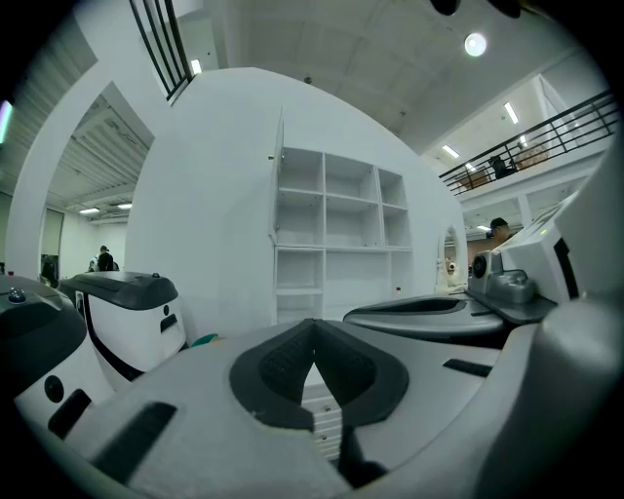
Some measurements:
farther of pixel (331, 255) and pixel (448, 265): pixel (448, 265)
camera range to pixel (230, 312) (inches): 35
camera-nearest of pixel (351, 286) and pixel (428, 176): pixel (351, 286)
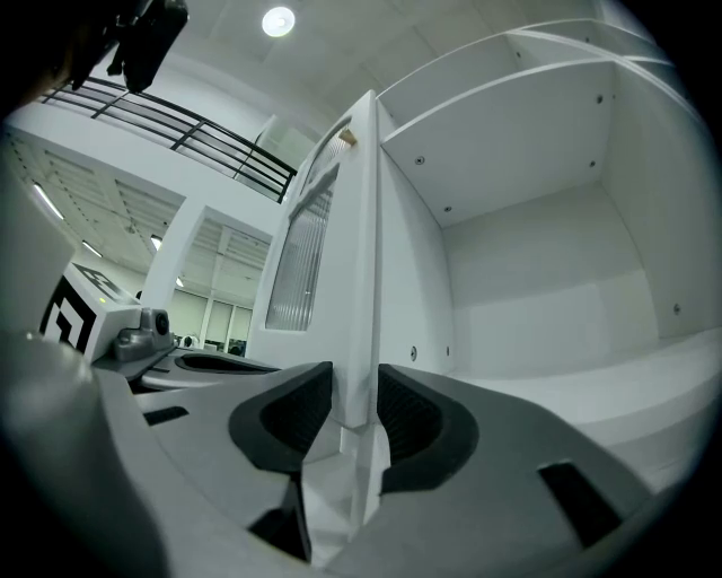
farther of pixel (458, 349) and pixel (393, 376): pixel (458, 349)
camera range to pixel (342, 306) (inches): 5
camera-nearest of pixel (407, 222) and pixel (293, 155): pixel (407, 222)
